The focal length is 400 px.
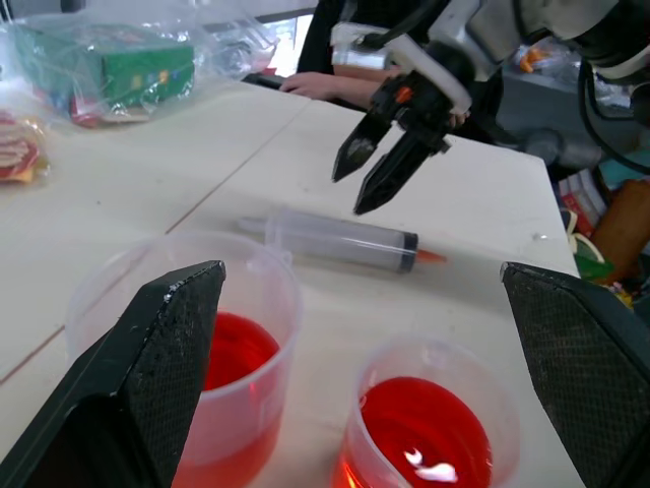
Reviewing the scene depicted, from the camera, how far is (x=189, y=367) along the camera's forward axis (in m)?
0.077

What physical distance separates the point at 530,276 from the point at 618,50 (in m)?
0.257

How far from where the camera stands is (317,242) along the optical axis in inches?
13.56

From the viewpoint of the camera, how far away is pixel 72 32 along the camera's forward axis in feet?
1.504

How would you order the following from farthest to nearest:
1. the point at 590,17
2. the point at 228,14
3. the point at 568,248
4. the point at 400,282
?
the point at 228,14 → the point at 568,248 → the point at 400,282 → the point at 590,17

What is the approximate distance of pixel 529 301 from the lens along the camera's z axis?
0.089 m

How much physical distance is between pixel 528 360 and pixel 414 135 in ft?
0.706

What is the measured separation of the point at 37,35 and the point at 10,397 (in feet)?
1.405

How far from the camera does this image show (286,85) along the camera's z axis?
849 millimetres

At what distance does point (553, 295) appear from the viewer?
0.080 m

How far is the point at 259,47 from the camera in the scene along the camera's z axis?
0.651 m

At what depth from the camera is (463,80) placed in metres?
0.269

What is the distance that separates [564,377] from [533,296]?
1.9 cm

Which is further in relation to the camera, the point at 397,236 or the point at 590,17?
the point at 397,236

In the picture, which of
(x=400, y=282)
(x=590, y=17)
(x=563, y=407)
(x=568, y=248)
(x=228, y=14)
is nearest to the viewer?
(x=563, y=407)

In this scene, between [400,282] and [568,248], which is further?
[568,248]

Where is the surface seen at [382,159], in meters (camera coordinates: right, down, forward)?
(0.042, -0.064, 0.297)

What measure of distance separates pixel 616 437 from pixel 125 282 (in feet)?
0.621

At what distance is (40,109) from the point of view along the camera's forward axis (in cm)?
49.6

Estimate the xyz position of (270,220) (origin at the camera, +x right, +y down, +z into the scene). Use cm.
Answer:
(-5.2, -2.5, 38.1)

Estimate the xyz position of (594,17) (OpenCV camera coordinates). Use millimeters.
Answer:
(166, -141, 244)

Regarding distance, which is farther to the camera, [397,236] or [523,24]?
[397,236]

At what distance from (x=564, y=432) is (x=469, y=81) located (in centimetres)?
25.2
